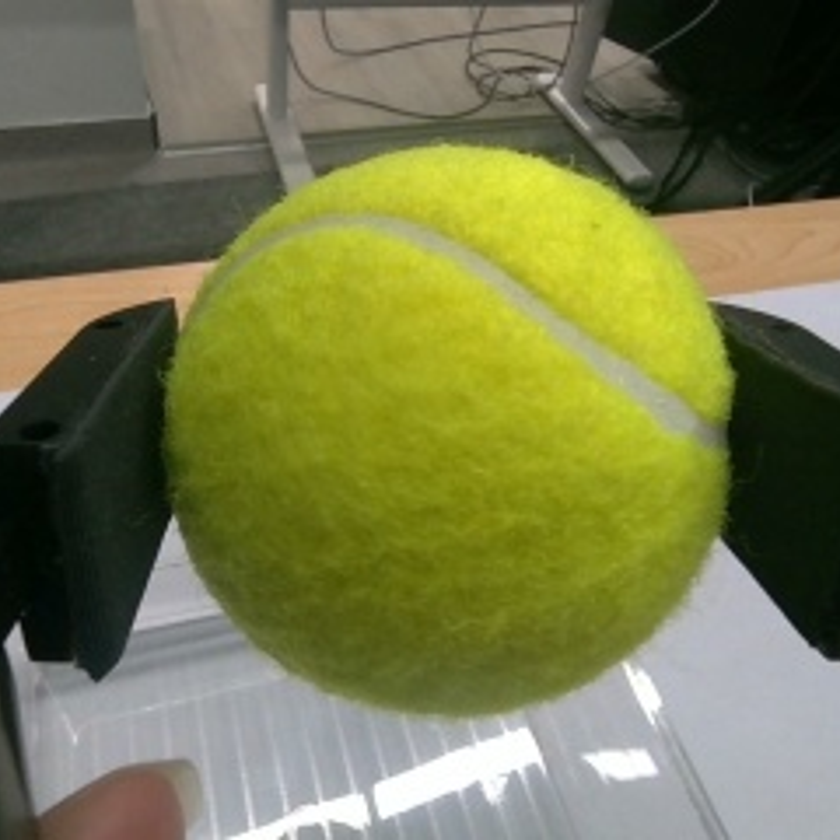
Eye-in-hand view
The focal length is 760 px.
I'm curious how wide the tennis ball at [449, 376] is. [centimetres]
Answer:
Approximately 6.6 cm.
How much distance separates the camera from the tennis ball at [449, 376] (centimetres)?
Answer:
Approximately 7.7 cm.
